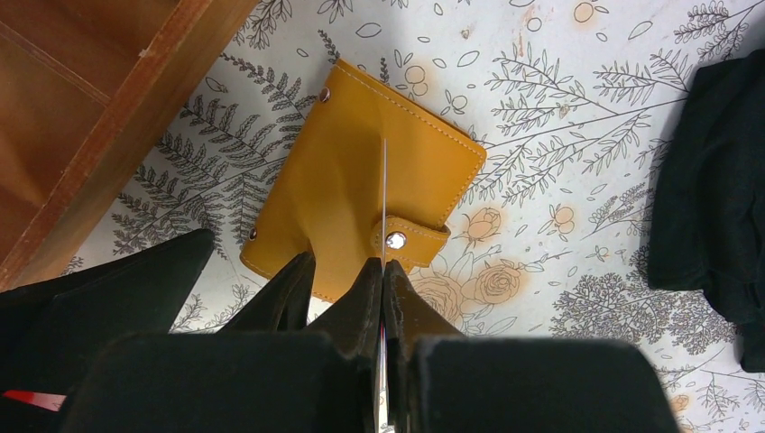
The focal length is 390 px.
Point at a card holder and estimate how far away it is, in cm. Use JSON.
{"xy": [361, 185], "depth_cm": 16.9}
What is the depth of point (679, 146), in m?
0.189
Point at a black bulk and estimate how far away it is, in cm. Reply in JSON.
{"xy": [713, 180], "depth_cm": 18.7}
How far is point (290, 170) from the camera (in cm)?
17.0
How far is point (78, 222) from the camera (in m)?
0.153
